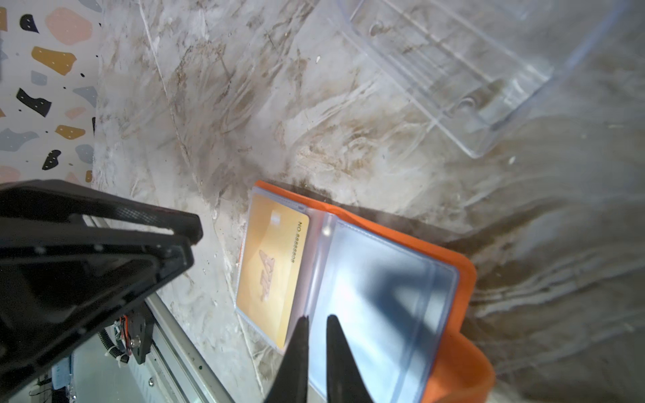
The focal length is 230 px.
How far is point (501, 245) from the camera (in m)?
0.09
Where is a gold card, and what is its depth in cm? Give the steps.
Pixel: (276, 230)
Opposite edges: (257, 326), (281, 204)
Span in pixels = √((281 - 257)² + (326 - 204)²) = 124 px
Actual span ≈ 8.4 cm
Distance = focal length × actual span / span in pixels = 230 × 8.4 / 124 = 15.6 cm
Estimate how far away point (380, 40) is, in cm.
12.0
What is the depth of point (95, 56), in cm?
45.6
